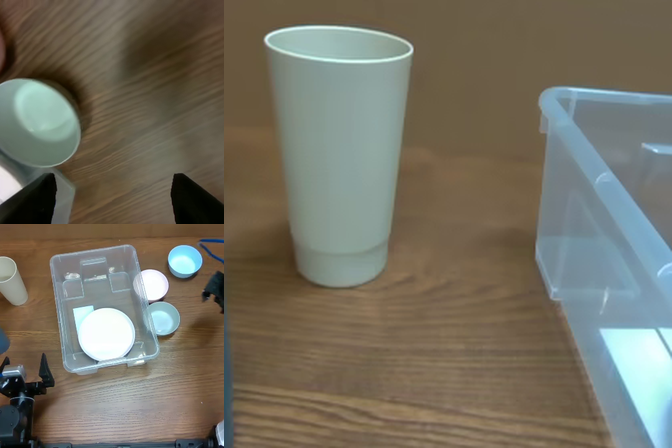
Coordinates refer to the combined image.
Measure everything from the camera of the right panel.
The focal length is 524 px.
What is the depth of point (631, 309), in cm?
24.0
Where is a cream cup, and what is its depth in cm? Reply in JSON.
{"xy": [338, 154], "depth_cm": 31.5}
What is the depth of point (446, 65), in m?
0.57
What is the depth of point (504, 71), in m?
0.57
